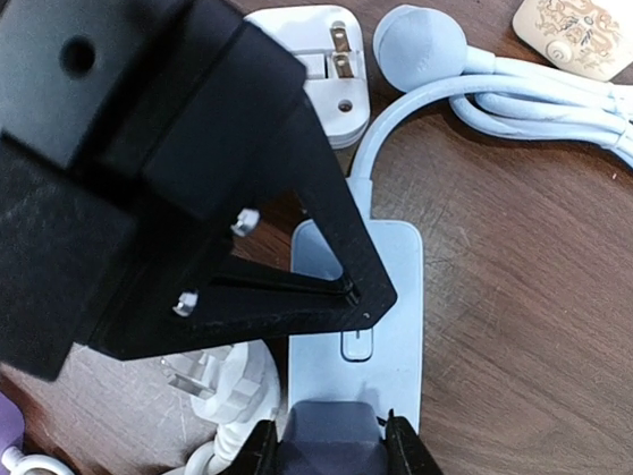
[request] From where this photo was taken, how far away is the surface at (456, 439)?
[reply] 14.2 centimeters
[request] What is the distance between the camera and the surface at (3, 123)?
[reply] 2.4 centimeters
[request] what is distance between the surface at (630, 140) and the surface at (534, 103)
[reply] 5.8 centimeters
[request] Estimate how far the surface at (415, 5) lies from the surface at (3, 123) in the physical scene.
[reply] 19.3 centimeters
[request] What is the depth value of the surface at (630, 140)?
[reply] 13.4 centimeters
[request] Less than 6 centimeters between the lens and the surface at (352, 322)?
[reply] No
